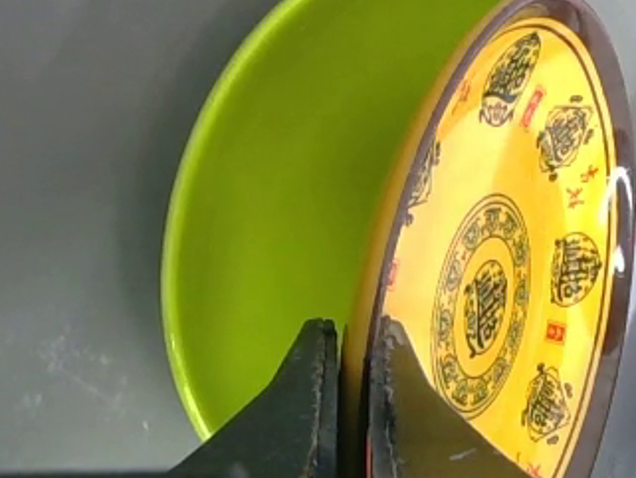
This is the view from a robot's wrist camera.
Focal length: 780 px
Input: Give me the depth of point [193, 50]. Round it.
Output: ~7 inches
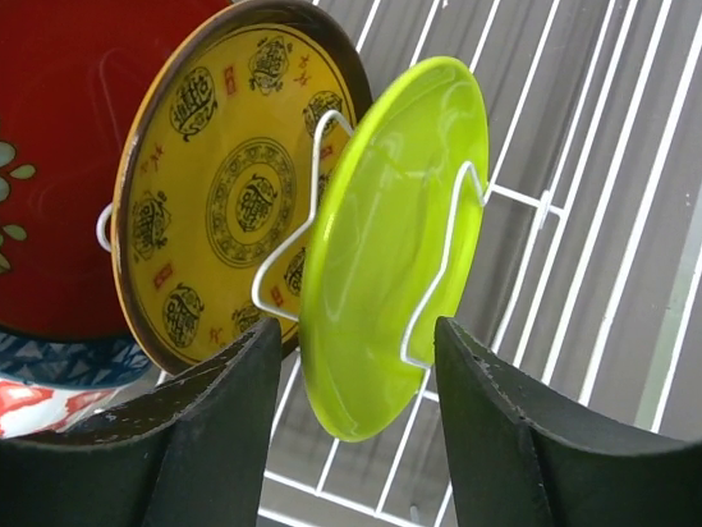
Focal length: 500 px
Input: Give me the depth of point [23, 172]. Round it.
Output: ~7 inches
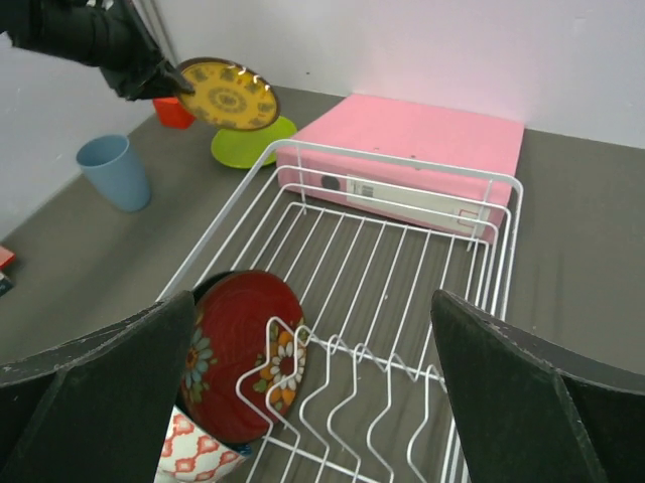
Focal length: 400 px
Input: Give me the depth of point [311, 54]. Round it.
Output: ~29 inches
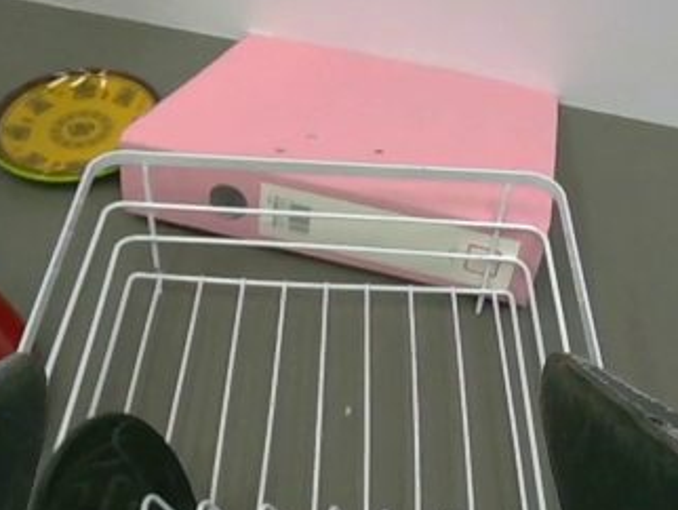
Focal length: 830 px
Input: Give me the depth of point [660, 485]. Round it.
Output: ~4 inches
